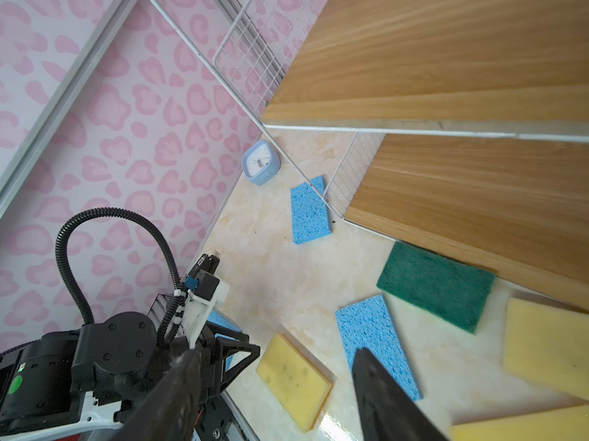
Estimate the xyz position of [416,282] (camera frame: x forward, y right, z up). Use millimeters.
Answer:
(338, 157, -75)

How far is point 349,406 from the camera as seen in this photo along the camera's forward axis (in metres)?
0.342

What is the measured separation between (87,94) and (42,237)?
0.301 metres

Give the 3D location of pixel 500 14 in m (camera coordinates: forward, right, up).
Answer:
(0.154, 0.118, 0.112)

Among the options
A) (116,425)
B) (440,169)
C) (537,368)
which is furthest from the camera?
(440,169)

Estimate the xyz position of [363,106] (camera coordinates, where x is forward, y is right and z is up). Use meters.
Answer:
(0.189, 0.050, 0.079)

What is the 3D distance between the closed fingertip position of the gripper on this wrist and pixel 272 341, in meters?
0.353

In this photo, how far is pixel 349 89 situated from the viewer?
0.672ft

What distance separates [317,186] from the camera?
1.646 ft

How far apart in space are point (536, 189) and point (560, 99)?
0.257m

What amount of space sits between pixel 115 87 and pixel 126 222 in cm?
29.4

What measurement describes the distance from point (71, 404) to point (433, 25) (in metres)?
0.450

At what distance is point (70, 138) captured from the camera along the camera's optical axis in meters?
0.481

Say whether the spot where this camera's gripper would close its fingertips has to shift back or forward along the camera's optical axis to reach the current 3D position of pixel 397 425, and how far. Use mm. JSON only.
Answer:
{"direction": "back", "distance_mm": 29}

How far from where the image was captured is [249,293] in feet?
1.677

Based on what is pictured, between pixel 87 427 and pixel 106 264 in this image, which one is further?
pixel 106 264

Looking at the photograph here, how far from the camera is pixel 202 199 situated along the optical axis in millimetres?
724

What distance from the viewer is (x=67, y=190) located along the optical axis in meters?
0.498

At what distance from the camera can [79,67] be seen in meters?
0.440

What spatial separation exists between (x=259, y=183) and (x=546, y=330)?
0.523m

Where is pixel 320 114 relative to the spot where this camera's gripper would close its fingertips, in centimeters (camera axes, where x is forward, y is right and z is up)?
(12.0, 2.9, 13.6)

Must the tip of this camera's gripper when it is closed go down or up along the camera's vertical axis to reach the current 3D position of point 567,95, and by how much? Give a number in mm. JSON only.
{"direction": "up", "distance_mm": 102}

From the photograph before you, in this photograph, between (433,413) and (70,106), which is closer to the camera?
(433,413)

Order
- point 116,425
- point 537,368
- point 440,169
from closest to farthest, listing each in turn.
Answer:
point 537,368 → point 116,425 → point 440,169

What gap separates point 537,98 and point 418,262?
9.85 inches

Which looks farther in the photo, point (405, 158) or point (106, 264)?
point (106, 264)

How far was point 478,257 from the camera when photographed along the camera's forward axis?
321mm
